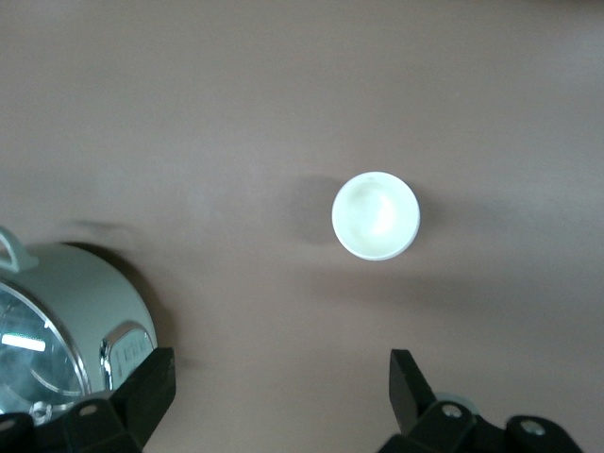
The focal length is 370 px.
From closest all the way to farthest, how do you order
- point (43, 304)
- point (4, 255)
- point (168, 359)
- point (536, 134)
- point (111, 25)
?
point (168, 359)
point (43, 304)
point (4, 255)
point (536, 134)
point (111, 25)

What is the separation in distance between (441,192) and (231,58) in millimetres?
275

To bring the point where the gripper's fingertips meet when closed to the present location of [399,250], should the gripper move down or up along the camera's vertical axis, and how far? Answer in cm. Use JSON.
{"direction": "up", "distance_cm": 4.4}

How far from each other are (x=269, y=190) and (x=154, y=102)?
166 millimetres

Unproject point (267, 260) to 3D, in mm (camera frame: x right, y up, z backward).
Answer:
(-43, -34, -422)

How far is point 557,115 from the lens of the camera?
0.38 metres

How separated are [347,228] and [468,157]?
16.5cm

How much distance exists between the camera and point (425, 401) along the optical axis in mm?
114

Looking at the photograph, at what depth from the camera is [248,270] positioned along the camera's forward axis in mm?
425

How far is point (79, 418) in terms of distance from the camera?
3.99 inches

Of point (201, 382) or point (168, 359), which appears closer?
point (168, 359)

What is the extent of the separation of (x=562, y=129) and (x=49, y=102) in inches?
22.68

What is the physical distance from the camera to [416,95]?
392mm

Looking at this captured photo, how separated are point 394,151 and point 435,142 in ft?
0.14

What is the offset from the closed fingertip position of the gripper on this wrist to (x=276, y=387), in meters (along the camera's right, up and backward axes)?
(-0.024, -0.125, -0.271)

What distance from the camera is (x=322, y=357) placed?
1.400ft

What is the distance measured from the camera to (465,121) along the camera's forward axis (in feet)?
1.28

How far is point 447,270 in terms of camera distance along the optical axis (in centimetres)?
40.6

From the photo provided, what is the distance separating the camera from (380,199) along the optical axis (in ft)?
1.14

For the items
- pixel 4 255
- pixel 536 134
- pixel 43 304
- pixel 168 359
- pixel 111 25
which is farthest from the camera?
pixel 111 25

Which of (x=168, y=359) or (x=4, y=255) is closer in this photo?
(x=168, y=359)

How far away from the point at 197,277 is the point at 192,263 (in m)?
0.02

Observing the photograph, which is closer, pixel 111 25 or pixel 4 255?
pixel 4 255

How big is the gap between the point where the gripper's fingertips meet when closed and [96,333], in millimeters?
250

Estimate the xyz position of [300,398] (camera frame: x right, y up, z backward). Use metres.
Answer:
(-0.005, -0.200, -0.434)

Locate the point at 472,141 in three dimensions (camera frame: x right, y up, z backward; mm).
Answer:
(180, 96, -391)

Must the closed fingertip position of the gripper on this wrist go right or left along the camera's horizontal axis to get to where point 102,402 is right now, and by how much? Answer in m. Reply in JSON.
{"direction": "left", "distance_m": 0.052}
